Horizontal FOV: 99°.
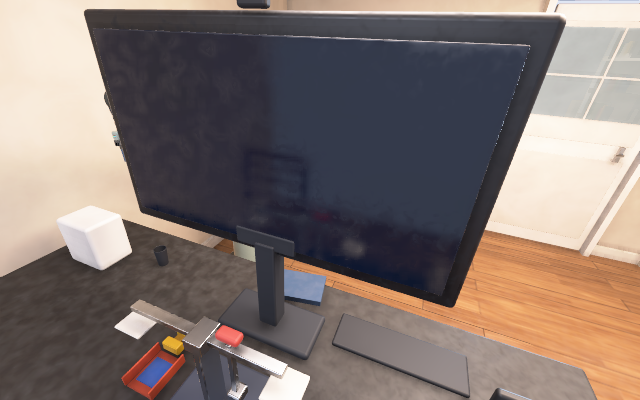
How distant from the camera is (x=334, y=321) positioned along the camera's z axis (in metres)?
1.046

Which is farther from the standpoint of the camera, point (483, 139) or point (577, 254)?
point (577, 254)

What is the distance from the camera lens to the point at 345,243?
718 millimetres

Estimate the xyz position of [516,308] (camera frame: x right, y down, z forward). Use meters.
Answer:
(1.499, 0.828, 2.107)

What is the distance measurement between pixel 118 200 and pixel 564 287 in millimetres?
3431

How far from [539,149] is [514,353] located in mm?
2309

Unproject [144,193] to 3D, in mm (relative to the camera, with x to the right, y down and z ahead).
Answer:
(-597, -22, 940)

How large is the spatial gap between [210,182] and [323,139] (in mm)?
385

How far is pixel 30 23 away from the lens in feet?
3.779

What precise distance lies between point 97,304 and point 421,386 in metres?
1.195

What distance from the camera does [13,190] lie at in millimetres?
1213

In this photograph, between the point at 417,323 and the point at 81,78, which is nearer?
the point at 417,323

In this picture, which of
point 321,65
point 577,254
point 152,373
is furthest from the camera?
point 577,254

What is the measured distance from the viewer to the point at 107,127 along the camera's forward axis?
1.517m

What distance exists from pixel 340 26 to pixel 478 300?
7.592ft

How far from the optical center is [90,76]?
1391 millimetres

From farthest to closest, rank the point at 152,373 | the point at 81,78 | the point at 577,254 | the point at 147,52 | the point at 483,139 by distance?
the point at 577,254 → the point at 81,78 → the point at 152,373 → the point at 147,52 → the point at 483,139

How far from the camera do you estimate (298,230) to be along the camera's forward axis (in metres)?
0.758

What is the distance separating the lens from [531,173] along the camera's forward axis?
104.35 inches

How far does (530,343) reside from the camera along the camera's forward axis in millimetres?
1846

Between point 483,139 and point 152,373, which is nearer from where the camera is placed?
point 483,139

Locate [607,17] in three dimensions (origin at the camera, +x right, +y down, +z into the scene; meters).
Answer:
(2.142, -1.360, 2.058)

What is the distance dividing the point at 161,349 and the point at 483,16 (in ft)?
3.966
